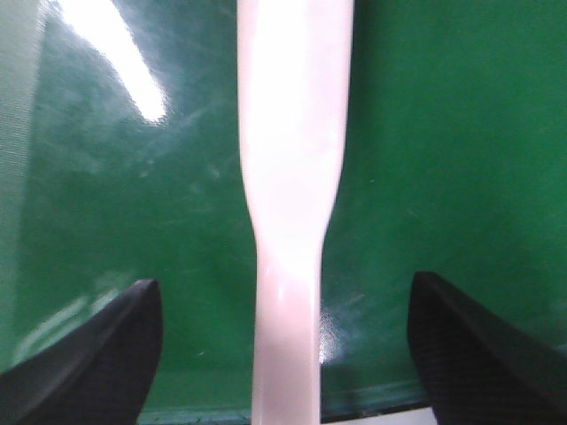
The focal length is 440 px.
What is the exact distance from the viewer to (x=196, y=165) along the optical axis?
0.697ft

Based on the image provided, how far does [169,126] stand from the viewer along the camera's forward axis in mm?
208

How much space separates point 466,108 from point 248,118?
4.53 inches

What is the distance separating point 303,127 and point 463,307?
0.269ft

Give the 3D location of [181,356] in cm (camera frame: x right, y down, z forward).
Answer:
(-5.4, 8.4, 23.4)

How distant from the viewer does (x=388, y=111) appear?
0.691 feet

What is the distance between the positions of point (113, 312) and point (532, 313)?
22.3 cm

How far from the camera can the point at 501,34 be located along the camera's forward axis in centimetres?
20.6

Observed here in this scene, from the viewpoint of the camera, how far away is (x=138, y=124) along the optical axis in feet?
0.678

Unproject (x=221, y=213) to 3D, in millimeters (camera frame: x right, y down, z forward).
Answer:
(-31, 8, 219)

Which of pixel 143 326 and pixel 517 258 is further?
pixel 517 258

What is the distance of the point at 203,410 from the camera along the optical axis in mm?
239

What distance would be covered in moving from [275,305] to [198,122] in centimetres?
9.7

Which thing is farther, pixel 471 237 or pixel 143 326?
pixel 471 237

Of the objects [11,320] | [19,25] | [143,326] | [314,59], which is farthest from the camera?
[11,320]

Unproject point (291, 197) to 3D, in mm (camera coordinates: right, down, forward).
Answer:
(3, 0, 156)

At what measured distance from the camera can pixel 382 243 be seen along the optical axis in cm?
22.6

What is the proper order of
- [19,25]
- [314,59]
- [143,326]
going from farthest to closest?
[19,25] → [314,59] → [143,326]

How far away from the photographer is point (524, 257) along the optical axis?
230 millimetres

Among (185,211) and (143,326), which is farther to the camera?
(185,211)

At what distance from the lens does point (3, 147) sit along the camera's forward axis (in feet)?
0.674

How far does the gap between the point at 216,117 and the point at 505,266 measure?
0.167 meters

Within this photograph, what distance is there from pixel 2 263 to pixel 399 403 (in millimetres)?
215
